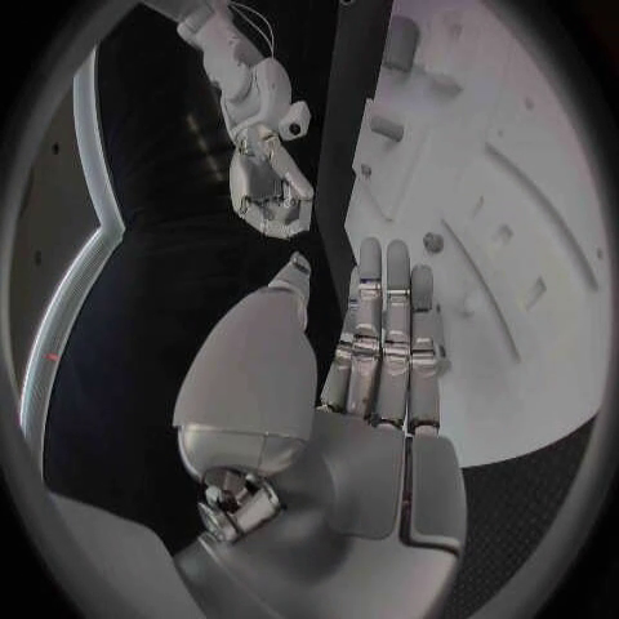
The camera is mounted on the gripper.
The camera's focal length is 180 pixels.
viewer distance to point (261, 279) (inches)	34.0
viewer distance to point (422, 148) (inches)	5.1
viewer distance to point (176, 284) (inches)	31.1
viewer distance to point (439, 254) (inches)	5.3
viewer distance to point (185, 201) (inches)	41.1
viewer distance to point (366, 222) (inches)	10.7
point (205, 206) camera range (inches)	44.1
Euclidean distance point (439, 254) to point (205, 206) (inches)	59.0
